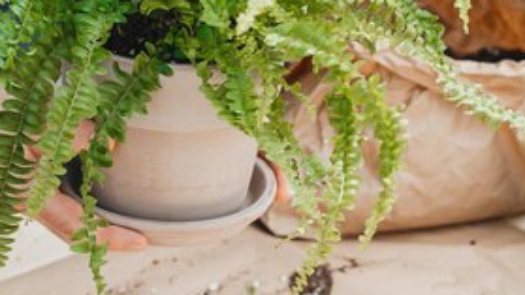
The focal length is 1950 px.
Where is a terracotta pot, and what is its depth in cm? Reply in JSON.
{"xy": [179, 156], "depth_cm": 137.1}
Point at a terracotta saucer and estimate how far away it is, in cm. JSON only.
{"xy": [202, 224], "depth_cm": 139.3}
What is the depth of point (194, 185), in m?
1.387
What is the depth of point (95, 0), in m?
1.287
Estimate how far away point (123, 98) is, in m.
1.300
